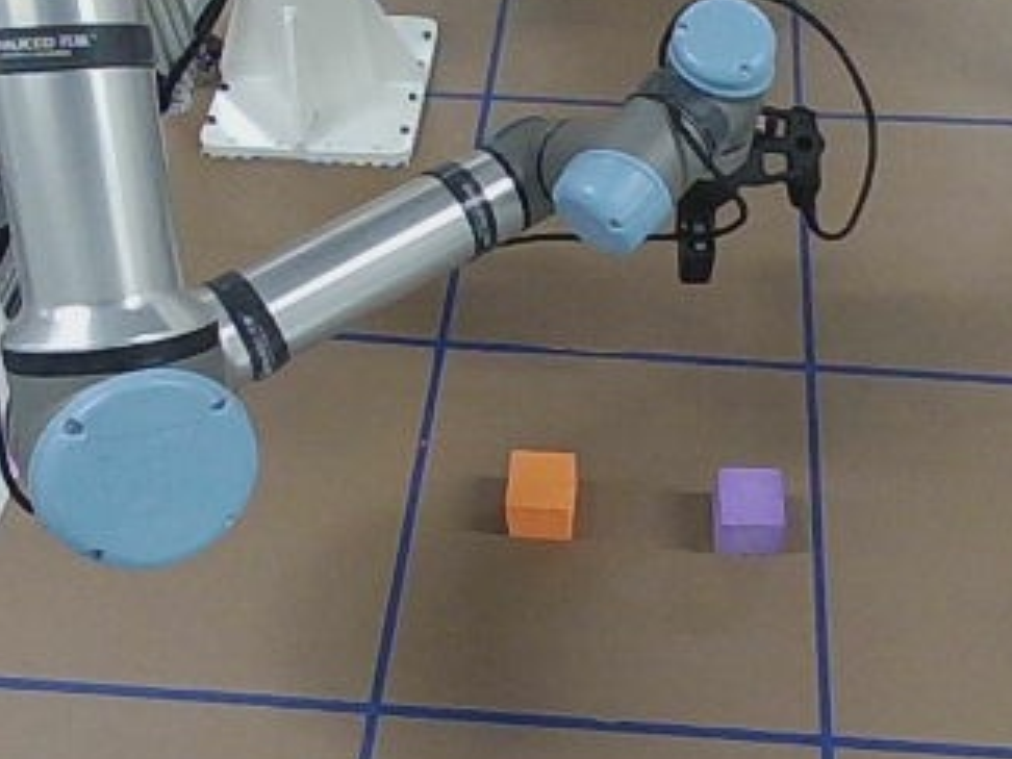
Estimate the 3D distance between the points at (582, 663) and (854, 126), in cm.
78.4
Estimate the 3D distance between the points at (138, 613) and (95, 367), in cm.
53.9
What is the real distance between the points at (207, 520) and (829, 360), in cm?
76.1
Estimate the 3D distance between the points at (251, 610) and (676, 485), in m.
0.422
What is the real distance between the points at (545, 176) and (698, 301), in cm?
43.9
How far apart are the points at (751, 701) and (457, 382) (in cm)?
44.6
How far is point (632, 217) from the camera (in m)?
0.799
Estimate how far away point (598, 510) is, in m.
1.132
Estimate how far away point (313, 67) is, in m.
1.374
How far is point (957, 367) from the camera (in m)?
1.232
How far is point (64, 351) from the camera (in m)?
0.604
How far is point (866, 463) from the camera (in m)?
1.161
